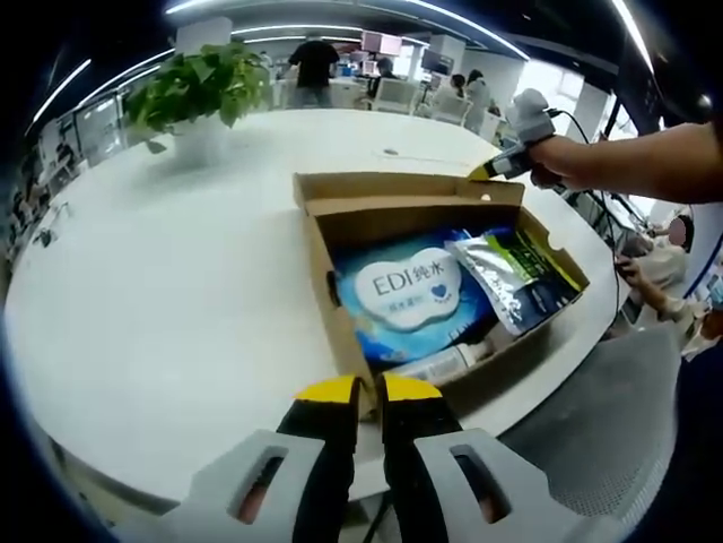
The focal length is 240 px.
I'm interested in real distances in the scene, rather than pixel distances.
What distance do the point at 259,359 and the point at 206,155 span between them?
506 millimetres

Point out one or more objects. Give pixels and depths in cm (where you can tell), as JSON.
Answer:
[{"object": "blue soft pack", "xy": [407, 289], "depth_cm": 22.5}, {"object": "white tube", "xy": [446, 362], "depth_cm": 18.7}, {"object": "lid", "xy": [395, 187], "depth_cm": 37.6}, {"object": "potted plant", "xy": [192, 96]}, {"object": "grey chair", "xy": [610, 419]}, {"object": "white table", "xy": [170, 283], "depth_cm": 22.1}]

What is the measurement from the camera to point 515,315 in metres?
0.18

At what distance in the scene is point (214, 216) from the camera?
0.31 m

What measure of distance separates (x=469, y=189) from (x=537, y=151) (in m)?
0.16

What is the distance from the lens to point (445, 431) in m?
0.06

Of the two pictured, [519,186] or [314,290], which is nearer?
[314,290]

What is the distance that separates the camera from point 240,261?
262 millimetres

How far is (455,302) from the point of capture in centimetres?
22.4

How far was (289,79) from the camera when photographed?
2034mm

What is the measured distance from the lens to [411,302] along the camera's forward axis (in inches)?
8.62

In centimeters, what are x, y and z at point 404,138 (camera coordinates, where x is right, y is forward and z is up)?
(11.3, 68.8, 42.6)

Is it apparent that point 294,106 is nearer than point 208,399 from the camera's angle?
No

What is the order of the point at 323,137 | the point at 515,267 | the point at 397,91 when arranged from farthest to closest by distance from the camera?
the point at 397,91 > the point at 323,137 > the point at 515,267

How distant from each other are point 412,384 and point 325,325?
13.5 cm

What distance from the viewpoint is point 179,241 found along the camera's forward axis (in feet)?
0.87

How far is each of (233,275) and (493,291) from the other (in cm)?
27.7

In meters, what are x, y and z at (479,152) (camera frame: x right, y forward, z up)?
(0.428, 0.785, 0.461)
